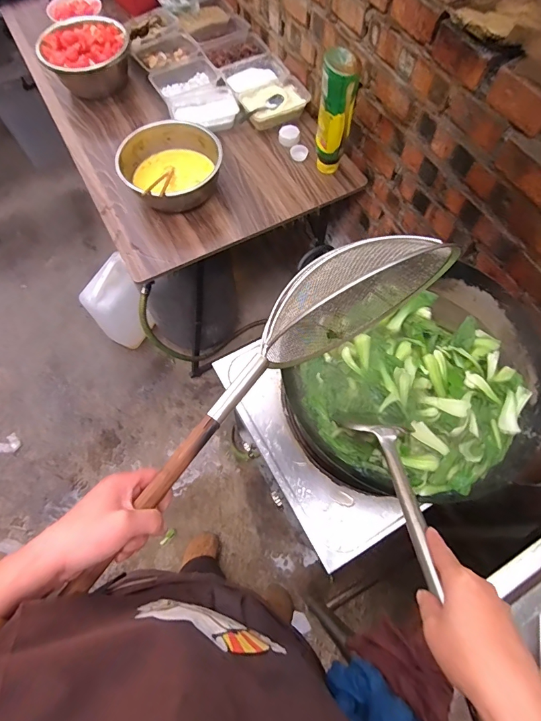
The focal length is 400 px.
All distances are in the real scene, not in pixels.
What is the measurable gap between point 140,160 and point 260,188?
29.1 cm

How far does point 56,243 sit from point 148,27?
93.6 cm

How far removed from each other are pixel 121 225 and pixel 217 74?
51.6 cm

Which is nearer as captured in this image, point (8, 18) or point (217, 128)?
point (217, 128)

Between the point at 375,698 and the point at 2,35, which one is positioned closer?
the point at 375,698

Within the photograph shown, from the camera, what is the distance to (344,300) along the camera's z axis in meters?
0.61

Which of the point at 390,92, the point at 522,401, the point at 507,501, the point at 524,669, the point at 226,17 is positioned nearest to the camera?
the point at 524,669

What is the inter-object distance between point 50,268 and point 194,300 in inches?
37.66

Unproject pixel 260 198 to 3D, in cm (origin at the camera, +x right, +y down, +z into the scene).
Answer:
(-2.5, -38.4, 93.7)

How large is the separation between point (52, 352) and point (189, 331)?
0.66m

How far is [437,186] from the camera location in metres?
0.77

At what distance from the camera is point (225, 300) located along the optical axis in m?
1.31

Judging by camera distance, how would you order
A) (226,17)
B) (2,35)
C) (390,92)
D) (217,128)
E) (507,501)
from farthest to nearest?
(2,35)
(226,17)
(217,128)
(507,501)
(390,92)

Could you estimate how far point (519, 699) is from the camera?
26.2 centimetres

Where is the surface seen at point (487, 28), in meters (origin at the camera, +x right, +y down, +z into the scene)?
(0.320, -0.489, 0.583)

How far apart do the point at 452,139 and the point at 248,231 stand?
429mm

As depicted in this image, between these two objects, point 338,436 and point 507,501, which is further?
point 507,501

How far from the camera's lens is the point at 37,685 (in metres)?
0.22

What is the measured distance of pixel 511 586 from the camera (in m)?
0.59

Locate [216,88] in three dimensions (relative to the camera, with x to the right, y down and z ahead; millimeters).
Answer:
(-142, -715, 1041)

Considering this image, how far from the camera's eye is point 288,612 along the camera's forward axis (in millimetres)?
1223

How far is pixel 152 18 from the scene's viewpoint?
3.709 ft

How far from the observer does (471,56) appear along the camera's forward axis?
0.60 metres
